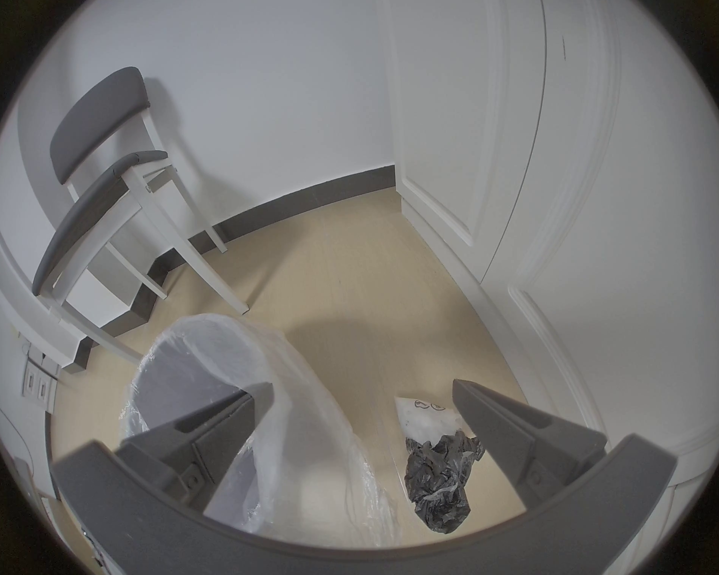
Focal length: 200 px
<question>In terms of depth, which comes first from the camera: the point at (515, 283) or the point at (481, 380)?
(1) the point at (481, 380) (2) the point at (515, 283)</question>
<answer>(2)</answer>
<question>how far away is the point at (494, 201) from the camera in this shot
(1) 22.9 cm (2) 13.2 cm (3) 7.7 cm (4) 4.4 cm</question>
<answer>(1)</answer>
<question>How far into the scene is the point at (504, 320), counting from the camera?
(1) 94.3 cm (2) 51.9 cm (3) 171.2 cm (4) 28.6 cm</question>
<answer>(4)</answer>
<question>How far from the camera would you say the point at (520, 231) is?
(1) 29.2 cm (2) 20.2 cm (3) 14.0 cm (4) 42.3 cm</question>
<answer>(2)</answer>
<question>How far from the camera would you say the point at (404, 426) is?
(1) 13.8 cm (2) 25.2 cm (3) 45.9 cm (4) 7.6 cm</question>
<answer>(2)</answer>
<question>Say the depth of the point at (443, 150).
(1) 28.8 cm (2) 45.5 cm</question>
<answer>(1)</answer>
